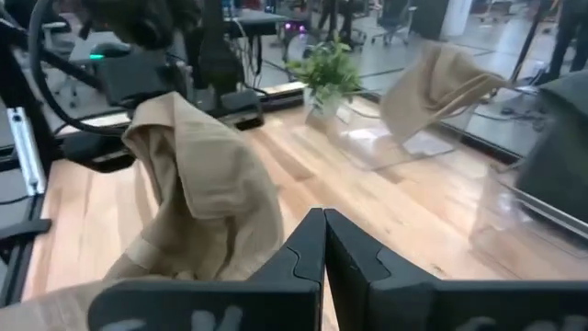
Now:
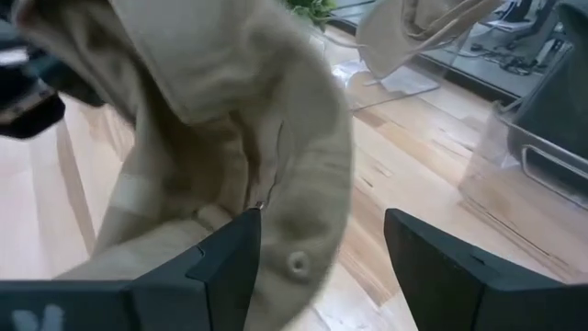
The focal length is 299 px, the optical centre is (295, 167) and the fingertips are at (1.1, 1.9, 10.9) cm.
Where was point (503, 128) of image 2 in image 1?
[500, 187]
